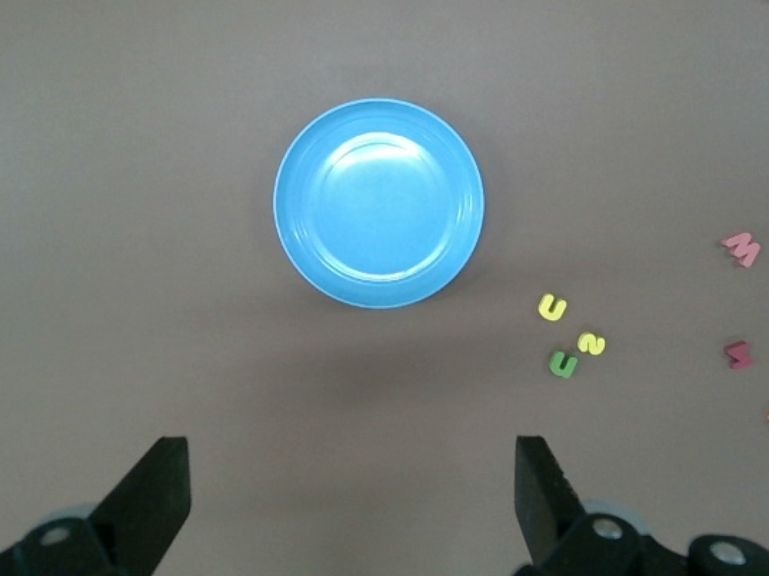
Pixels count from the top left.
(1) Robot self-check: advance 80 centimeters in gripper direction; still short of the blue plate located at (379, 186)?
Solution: no
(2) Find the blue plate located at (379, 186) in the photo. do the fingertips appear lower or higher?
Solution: lower
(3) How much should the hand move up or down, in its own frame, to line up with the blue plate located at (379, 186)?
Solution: 8.0 centimeters up
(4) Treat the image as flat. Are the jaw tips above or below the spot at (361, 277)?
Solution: below
